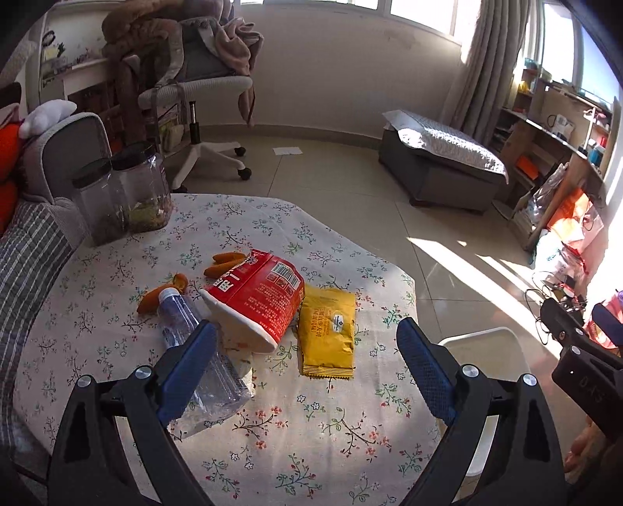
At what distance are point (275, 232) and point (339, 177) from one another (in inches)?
34.56

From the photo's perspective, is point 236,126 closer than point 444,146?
No

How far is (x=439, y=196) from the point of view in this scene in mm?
1029

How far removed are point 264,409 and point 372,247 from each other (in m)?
0.699

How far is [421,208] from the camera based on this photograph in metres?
1.074

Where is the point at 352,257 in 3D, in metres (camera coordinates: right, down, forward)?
(0.080, -0.002, 0.420)

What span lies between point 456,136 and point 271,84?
4.057 feet

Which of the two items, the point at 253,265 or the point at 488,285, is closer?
the point at 253,265

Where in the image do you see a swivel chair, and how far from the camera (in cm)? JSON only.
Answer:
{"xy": [202, 88], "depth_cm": 66.2}

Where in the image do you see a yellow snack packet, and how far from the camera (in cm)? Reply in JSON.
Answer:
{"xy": [329, 331], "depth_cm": 28.2}

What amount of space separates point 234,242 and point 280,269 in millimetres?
178

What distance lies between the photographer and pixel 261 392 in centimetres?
23.4

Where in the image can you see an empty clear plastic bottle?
(219, 385)

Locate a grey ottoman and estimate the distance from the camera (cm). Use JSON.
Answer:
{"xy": [440, 171], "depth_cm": 92.6}

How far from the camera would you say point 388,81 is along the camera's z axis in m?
1.250

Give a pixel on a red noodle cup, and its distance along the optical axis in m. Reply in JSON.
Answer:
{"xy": [259, 300], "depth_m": 0.229}

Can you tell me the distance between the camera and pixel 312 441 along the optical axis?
0.645 ft

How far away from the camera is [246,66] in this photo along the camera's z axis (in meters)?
0.737

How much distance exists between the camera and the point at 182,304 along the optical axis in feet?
0.839

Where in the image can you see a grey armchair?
[70,152]

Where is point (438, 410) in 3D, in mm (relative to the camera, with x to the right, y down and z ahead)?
(47, 55, 64)

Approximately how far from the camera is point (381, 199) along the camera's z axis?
1080 millimetres
